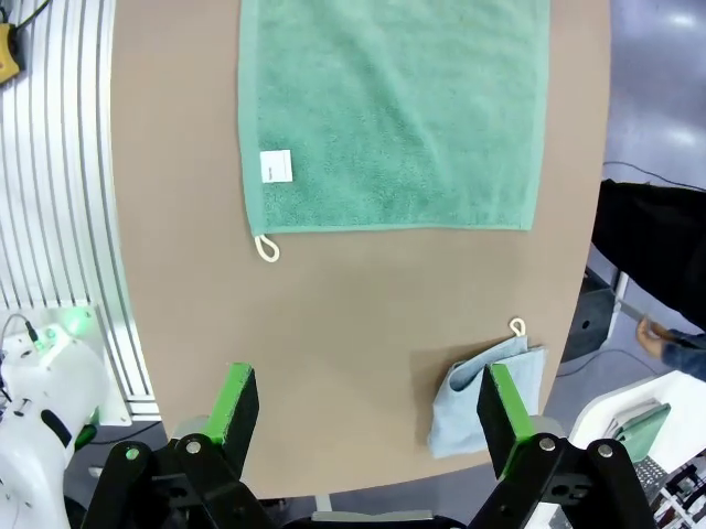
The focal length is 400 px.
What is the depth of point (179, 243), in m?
0.391
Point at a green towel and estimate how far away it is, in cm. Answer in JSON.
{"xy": [405, 105], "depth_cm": 38.3}
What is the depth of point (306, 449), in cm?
53.1
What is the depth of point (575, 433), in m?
0.694
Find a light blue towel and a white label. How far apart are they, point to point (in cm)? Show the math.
Light blue towel: pixel (457, 432), depth ≈ 53.5 cm
White label: pixel (276, 162), depth ≈ 38.1 cm
Difference in the image plane ≈ 40.7 cm
Depth difference = 53.5 - 38.1 = 15.4 cm
Distance = √(difference in the image plane² + depth difference²) = √(40.7² + 15.4²) = 43.5 cm
